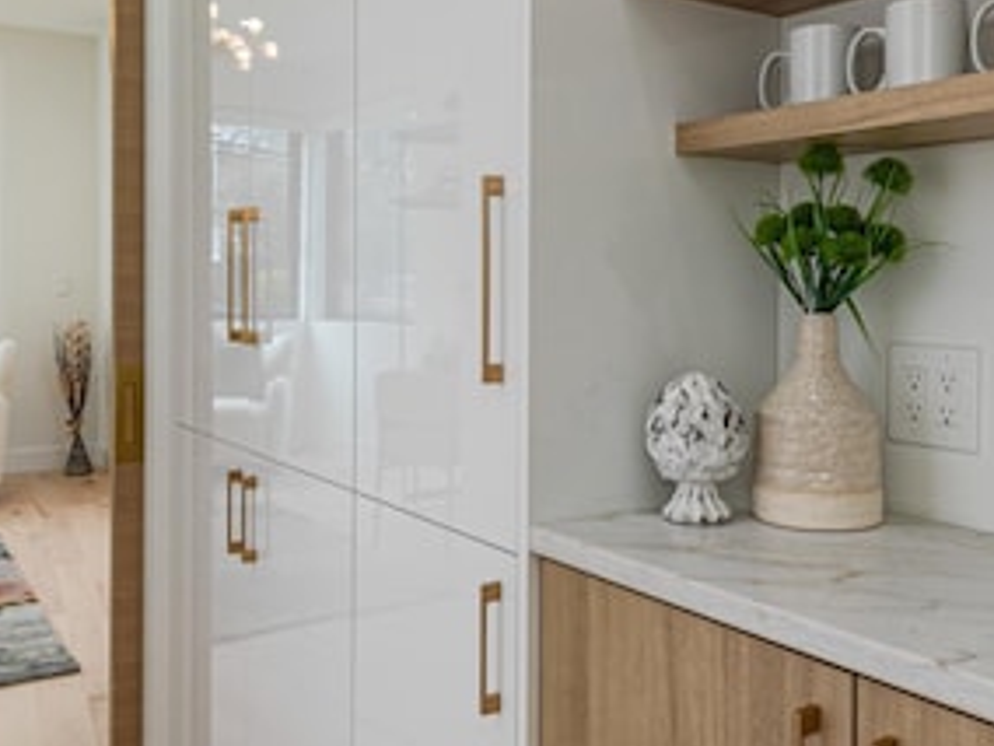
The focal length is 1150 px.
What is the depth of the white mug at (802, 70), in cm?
136.6
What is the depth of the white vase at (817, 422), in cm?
137.0
